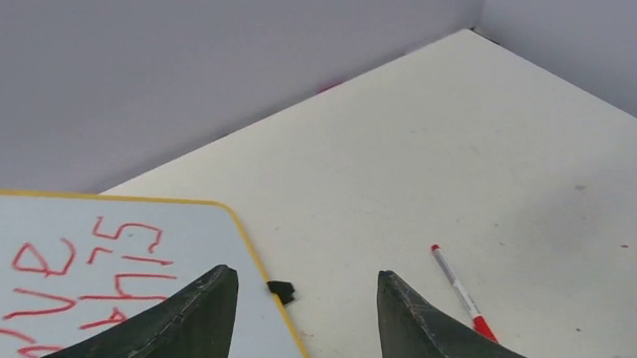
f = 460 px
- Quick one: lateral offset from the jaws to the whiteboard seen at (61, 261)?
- Left: 221 millimetres.
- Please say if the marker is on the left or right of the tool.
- Right.
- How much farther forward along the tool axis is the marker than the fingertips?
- 214 millimetres.
